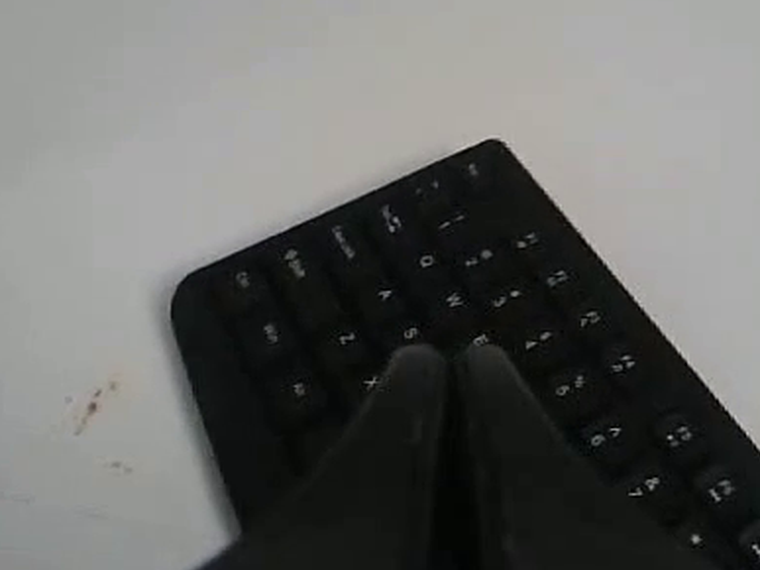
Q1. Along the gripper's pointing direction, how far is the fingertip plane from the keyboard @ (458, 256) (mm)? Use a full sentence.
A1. The forward distance from the fingertips along the gripper's pointing direction to the keyboard @ (458, 256) is 212 millimetres.

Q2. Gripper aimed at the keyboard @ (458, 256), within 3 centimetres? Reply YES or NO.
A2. NO

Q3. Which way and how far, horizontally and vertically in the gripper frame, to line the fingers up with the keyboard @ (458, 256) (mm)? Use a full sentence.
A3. In the tool frame, pointing the fingers straight at the keyboard @ (458, 256) calls for a shift of 9 millimetres to the right and 65 millimetres down.

